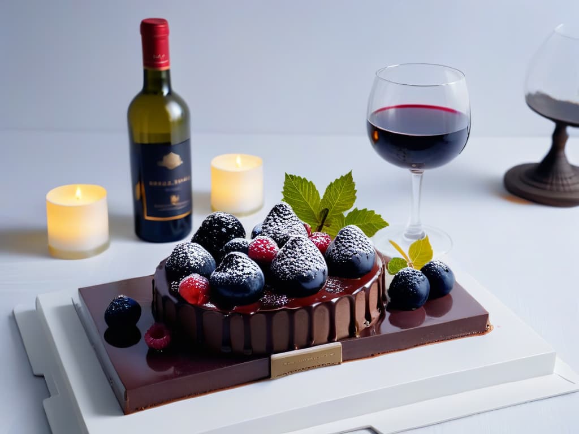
1. For the log: distance between the wine glass at (417, 134) and the gold chocolate nameplate at (306, 359) in metres? Round it. Format: JSON
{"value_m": 0.32}
2. does the taller white candle at (77, 221) sit further than 3 metres away from the lens
Format: JSON
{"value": false}
3. So which is further, the gold chocolate nameplate or the wine glass at (417, 134)? Format: JSON
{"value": "wine glass"}
